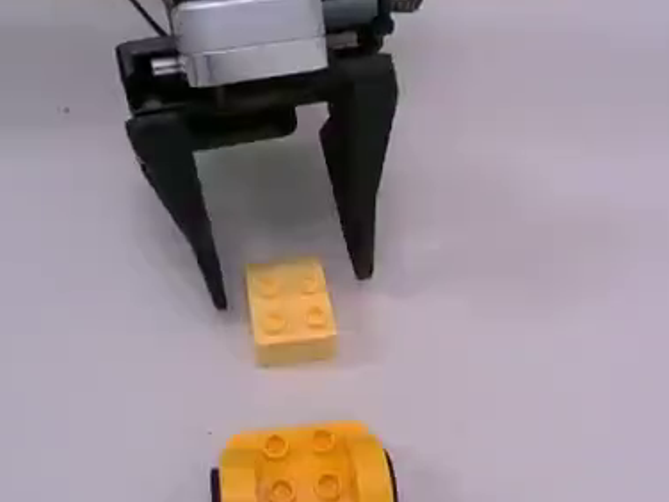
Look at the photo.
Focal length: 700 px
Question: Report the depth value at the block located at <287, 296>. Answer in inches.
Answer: approximately 10.9 in

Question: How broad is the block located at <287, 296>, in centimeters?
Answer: approximately 3.1 cm

